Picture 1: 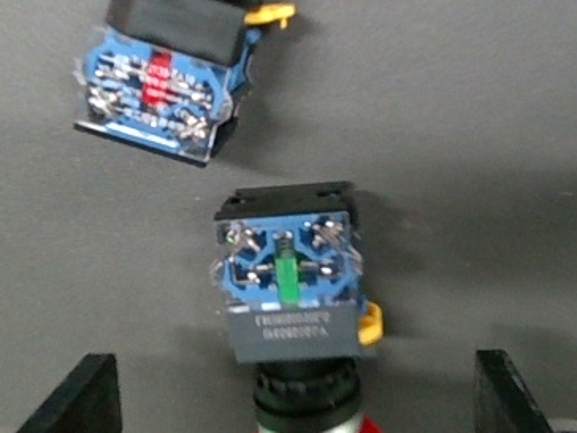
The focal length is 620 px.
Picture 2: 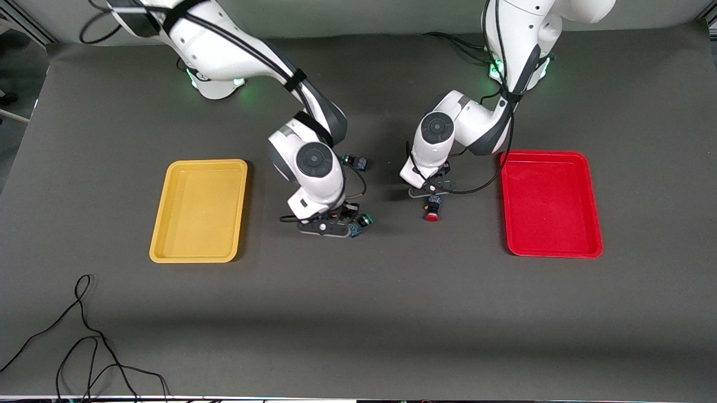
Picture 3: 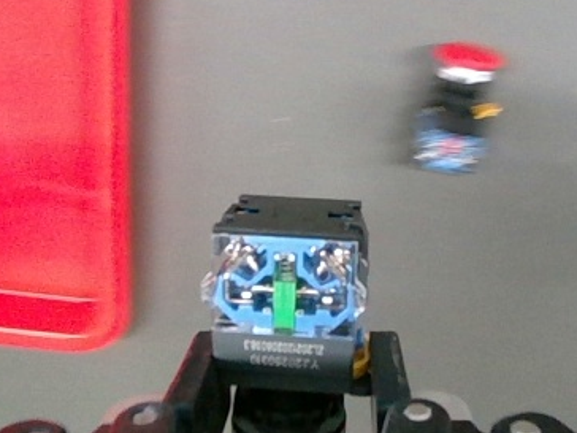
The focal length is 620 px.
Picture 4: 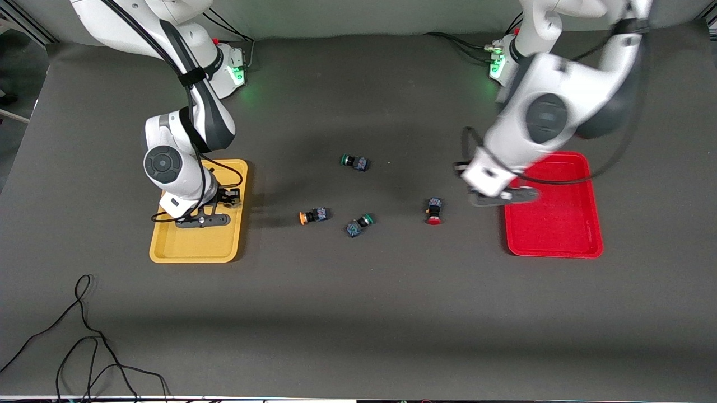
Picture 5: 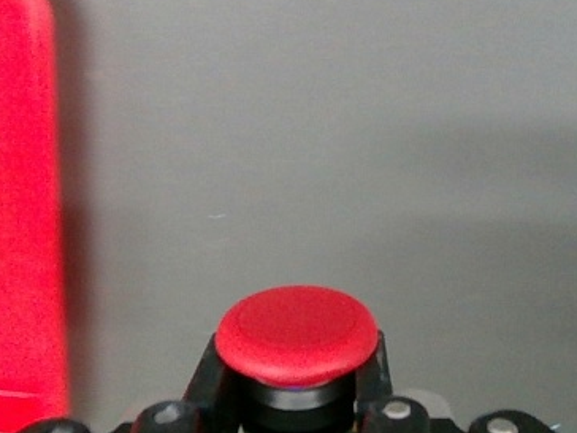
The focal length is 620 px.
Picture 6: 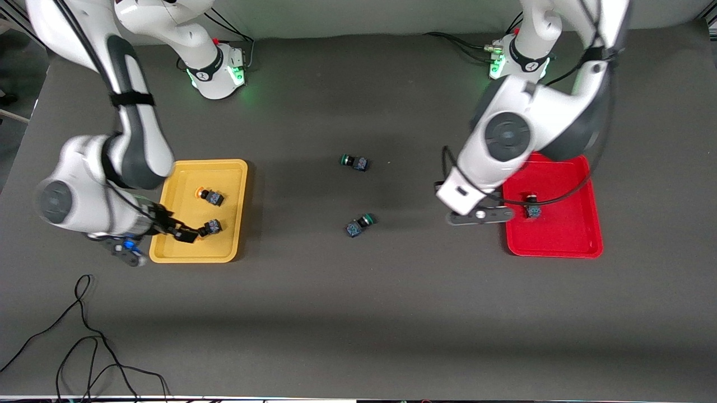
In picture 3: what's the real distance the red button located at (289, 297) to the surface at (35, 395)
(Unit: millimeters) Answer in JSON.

{"result_mm": 437}

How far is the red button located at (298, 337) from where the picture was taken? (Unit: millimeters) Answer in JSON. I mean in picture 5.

{"result_mm": 142}

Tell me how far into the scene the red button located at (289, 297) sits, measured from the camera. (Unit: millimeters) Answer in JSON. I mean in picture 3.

{"result_mm": 143}

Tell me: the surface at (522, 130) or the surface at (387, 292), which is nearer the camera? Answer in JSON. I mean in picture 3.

{"result": "surface at (522, 130)"}

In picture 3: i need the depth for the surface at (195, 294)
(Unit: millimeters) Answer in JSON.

{"result_mm": 459}

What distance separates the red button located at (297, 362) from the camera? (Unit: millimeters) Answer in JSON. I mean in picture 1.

{"result_mm": 160}

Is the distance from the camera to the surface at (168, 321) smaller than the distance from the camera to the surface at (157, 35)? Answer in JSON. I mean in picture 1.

{"result": false}

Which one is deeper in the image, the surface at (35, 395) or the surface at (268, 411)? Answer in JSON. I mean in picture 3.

{"result": "surface at (35, 395)"}

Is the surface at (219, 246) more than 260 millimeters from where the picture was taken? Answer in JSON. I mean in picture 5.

{"result": true}

